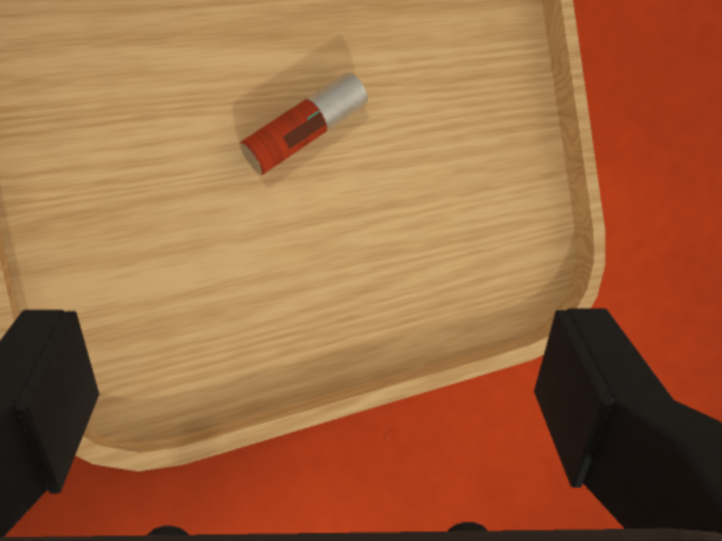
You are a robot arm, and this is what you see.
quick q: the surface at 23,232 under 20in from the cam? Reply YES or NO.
YES
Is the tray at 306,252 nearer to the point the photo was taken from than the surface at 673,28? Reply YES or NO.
YES
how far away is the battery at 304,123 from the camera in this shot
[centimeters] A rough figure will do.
Approx. 22cm
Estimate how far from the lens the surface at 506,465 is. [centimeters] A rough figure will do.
Approx. 28cm
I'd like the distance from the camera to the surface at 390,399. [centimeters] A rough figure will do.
Approx. 24cm
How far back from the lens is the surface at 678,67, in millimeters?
Approx. 309mm
